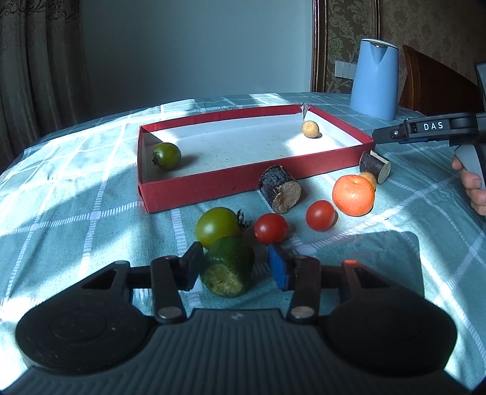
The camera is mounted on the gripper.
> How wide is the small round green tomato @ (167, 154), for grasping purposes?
About 0.035 m.
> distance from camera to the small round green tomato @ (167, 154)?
About 0.262 m.
